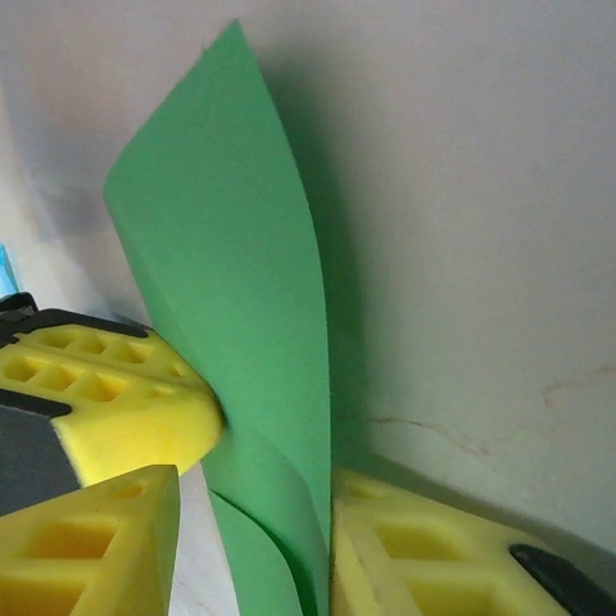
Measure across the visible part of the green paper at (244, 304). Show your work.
Physical span ≈ 8.5 cm
Edge pixels: (169, 95), (329, 540)
Span in the image = √((329 − 169)² + (540 − 95)²) = 473 px
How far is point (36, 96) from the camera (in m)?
0.19
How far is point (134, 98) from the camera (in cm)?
13.0
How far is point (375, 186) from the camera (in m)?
0.08
